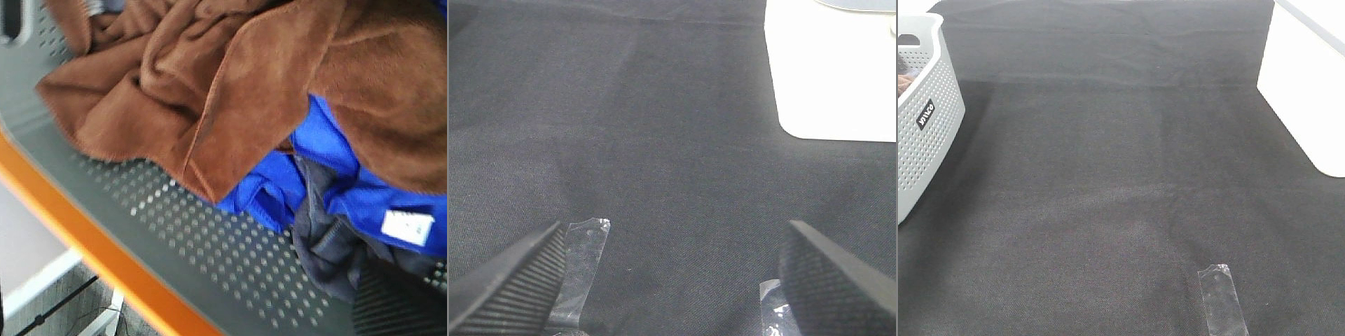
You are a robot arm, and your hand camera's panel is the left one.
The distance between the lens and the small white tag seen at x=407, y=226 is 29.3 cm.
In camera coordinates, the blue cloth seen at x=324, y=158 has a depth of 32.5 cm.
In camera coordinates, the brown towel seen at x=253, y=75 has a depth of 29.5 cm.
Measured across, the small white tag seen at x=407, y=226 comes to 1.9 cm.
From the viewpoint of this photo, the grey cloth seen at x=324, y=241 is 34.8 cm away.
